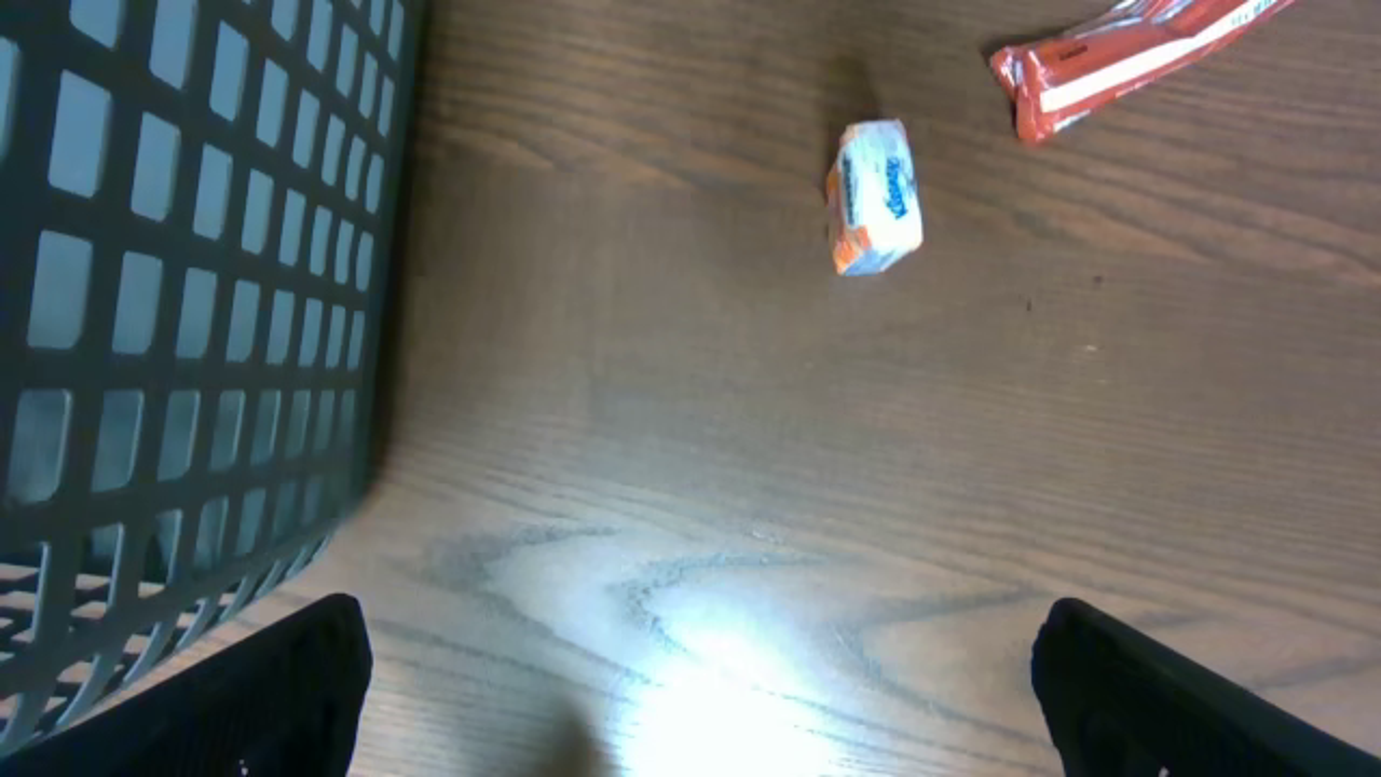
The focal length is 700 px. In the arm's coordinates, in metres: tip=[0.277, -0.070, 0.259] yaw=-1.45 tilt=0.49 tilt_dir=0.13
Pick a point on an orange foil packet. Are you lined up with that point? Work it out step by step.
Orange foil packet: at (1067, 74)
Spot straight below the gripper: (697, 474)
Offset right in the image ~ 0.180 m
Offset up in the image ~ 0.199 m
Image right, in the arm's axes = (cos(yaw), sin(yaw)) = (cos(-1.45), sin(-1.45)) = (0.121, -0.993)
Image up, in the arm's axes = (-sin(yaw), cos(yaw)) = (0.993, 0.121)
Move = offset right * image right + offset up * image up = 0.180 * (0.121, -0.993) + 0.199 * (0.993, 0.121) = (0.219, -0.155) m
Goal = tip + move = (0.277, -0.070) + (0.219, -0.155) = (0.496, -0.225) m
Distance to move = sqrt(0.219**2 + (-0.155)**2) = 0.268 m
Lined up (within 0.02 m)? 0.268 >= 0.02, so no
